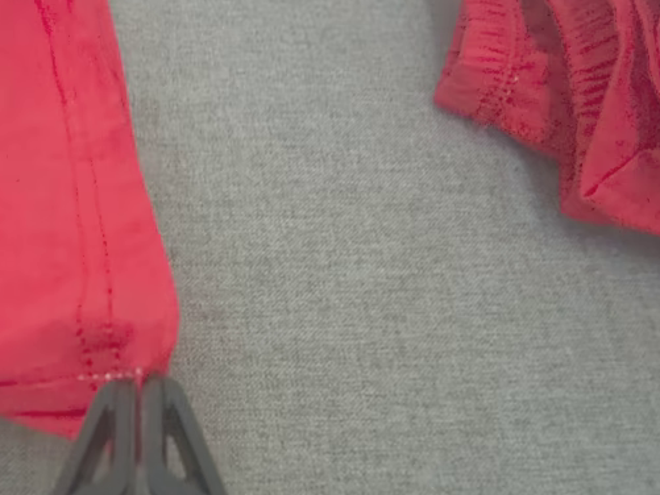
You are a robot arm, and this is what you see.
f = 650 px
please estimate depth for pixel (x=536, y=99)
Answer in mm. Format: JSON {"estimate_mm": 215}
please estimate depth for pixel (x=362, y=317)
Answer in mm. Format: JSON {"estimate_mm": 177}
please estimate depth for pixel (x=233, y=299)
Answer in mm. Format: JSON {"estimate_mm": 169}
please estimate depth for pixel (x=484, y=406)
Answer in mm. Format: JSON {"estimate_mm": 172}
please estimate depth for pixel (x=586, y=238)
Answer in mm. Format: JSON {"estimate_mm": 212}
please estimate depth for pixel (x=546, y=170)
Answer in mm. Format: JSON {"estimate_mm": 224}
